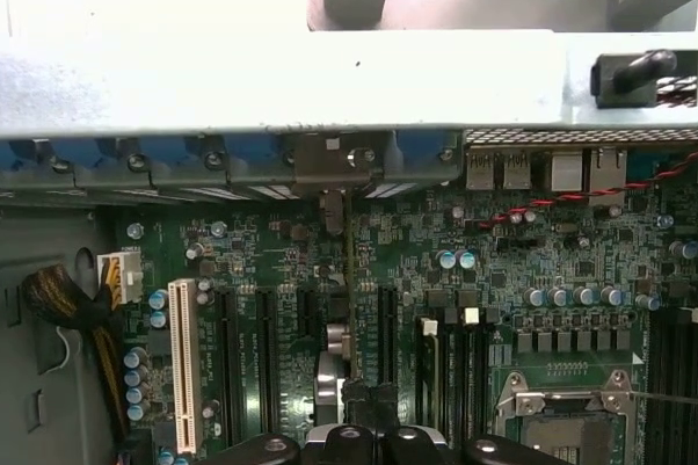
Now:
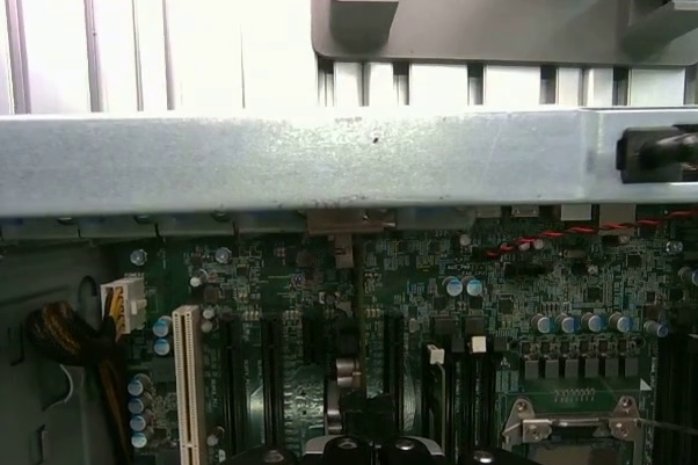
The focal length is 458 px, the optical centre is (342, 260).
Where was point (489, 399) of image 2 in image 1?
[483, 372]
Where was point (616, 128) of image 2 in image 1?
[590, 53]
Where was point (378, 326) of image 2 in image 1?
[372, 300]
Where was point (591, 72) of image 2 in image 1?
hidden
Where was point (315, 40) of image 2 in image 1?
[311, 17]
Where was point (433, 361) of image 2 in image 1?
[426, 332]
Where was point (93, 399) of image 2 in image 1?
[89, 369]
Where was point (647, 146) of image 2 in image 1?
[620, 70]
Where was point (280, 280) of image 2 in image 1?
[274, 253]
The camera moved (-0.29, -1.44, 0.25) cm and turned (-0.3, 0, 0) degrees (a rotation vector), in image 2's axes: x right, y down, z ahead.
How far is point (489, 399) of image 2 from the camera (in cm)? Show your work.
Same point in image 1: (483, 372)
Lens distortion: small
Corrected for the turn = (483, 372) rotated by (0.3, 0, 0) degrees = (483, 369)
Shift in y = 369 - 399 = -30 px
Pixels from centre = 369 - 260 = 109 px
Depth = (focal length * move down - pixels from centre * move ahead) / shift = (458 * (-1.44) - 109 * 0.25) / (-30) = (-659.52 - 27.25) / (-30) = -686.77 / (-30) = 22.9 cm
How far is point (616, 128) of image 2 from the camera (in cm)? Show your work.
Same point in image 1: (590, 53)
Lens distortion: small
Corrected for the turn = (590, 53) rotated by (0.3, 0, 0) degrees = (591, 50)
Shift in y = 50 - 128 = -78 px
Pixels from centre = 50 - 260 = -210 px
Depth = (focal length * move down - pixels from centre * move ahead) / shift = (458 * (-1.44) - (-210) * 0.25) / (-78) = (-659.52 - (-52.5)) / (-78) = -607.02 / (-78) = 7.8 cm
